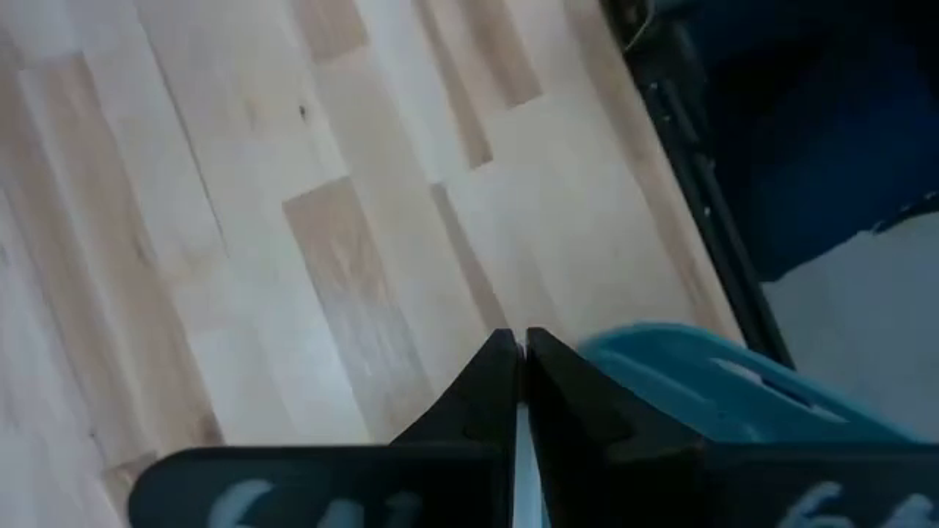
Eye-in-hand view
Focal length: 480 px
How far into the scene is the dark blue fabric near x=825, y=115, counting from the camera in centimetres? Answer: 48.0
